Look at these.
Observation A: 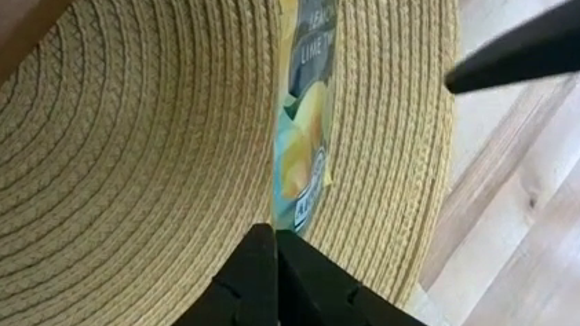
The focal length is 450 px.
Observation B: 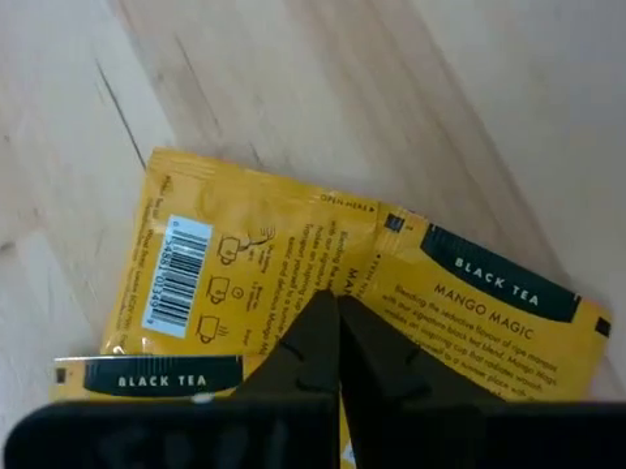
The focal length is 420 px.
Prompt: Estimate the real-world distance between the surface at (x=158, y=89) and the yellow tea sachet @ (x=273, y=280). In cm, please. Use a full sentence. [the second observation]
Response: Measured in 3D, the distance from the surface at (x=158, y=89) to the yellow tea sachet @ (x=273, y=280) is 6.3 cm.

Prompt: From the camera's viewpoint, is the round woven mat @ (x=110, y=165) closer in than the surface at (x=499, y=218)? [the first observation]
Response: yes

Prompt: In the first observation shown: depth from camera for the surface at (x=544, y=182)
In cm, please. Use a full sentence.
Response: The surface at (x=544, y=182) lies at roughly 23.3 cm from the camera.

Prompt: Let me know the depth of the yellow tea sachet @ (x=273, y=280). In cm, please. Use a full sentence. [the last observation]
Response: The yellow tea sachet @ (x=273, y=280) is at a depth of 11.3 cm.

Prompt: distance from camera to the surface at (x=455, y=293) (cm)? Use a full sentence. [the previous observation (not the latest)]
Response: Looking through the camera, the surface at (x=455, y=293) is about 20.7 cm away.

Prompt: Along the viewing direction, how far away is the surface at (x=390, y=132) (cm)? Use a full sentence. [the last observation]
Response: The surface at (x=390, y=132) lies at roughly 11.7 cm from the camera.

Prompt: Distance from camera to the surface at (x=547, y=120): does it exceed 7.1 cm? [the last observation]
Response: yes

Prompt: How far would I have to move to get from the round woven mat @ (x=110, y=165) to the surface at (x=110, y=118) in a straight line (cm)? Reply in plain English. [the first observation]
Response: Straight-line distance, the round woven mat @ (x=110, y=165) to the surface at (x=110, y=118): 1.3 cm.

